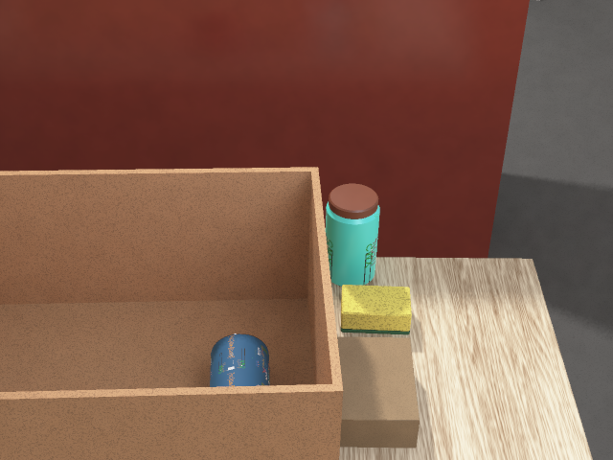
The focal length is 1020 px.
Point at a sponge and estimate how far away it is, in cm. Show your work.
Position in the image: (375, 310)
Edge pixels: (340, 308), (411, 311)
Size in the image = √((411 - 340)² + (311 - 308)²) = 71 px
Actual size ≈ 9.6 cm
Depth = focal length · actual size / size in the image = 1020 · 9.6 / 71 = 137.9 cm
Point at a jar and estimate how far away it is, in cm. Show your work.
Position in the image: (351, 234)
Edge pixels: (352, 184), (352, 284)
Size in the image = 284 - 184 = 100 px
Actual size ≈ 14.4 cm
Depth = focal length · actual size / size in the image = 1020 · 14.4 / 100 = 146.9 cm
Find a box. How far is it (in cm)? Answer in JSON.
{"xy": [377, 393], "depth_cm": 123.8}
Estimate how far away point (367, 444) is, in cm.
123.0
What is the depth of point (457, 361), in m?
1.355
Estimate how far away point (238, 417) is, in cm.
102.1
